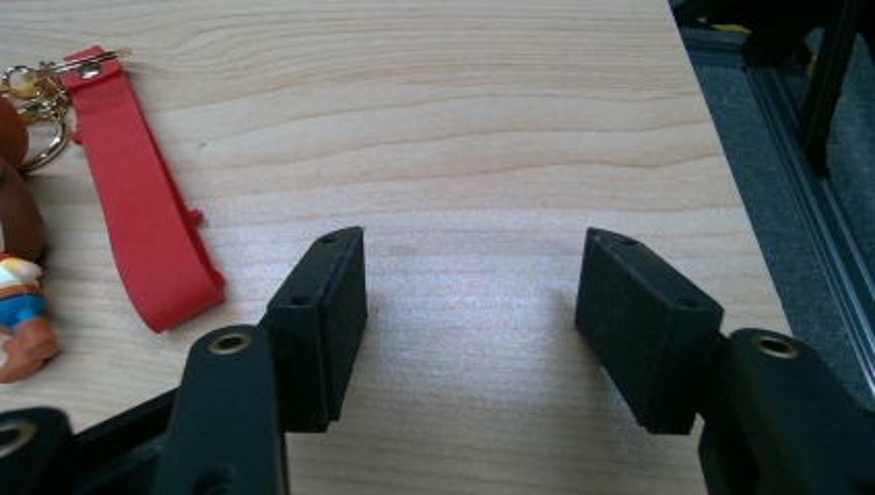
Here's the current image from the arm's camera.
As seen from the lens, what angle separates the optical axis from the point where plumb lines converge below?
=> About 29 deg
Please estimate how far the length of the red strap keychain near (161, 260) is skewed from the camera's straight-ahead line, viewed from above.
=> About 35 deg
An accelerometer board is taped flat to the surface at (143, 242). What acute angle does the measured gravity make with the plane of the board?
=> About 85 deg
